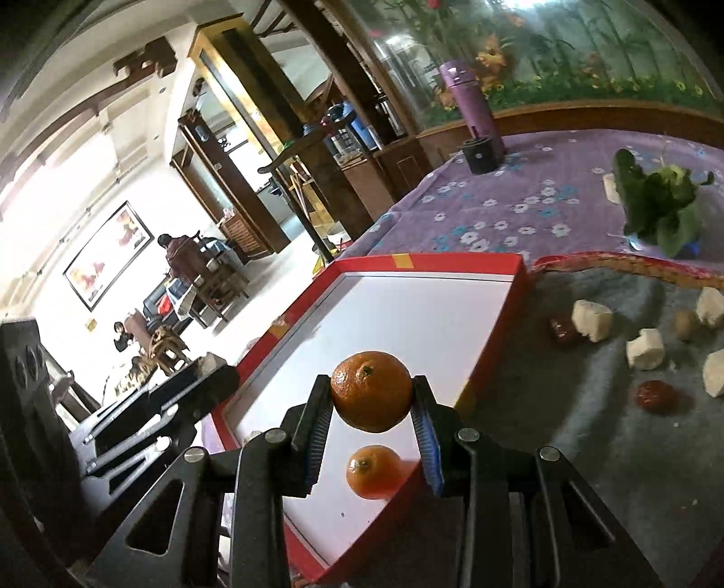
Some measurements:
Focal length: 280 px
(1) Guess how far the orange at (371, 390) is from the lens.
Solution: 99 mm
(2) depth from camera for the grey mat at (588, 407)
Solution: 116 mm
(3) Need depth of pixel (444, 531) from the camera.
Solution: 111 mm
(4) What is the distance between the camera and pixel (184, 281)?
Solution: 2707 mm
